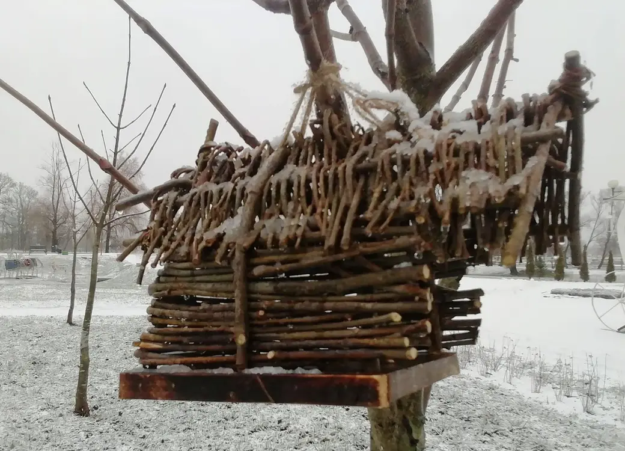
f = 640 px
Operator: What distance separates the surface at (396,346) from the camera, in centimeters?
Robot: 157.6
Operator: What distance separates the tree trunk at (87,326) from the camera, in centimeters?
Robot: 482.0
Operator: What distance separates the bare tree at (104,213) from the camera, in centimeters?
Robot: 457.2
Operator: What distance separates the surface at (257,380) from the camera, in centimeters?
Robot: 164.4
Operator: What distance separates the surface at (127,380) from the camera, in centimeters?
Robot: 172.9
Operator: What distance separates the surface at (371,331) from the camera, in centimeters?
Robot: 159.4
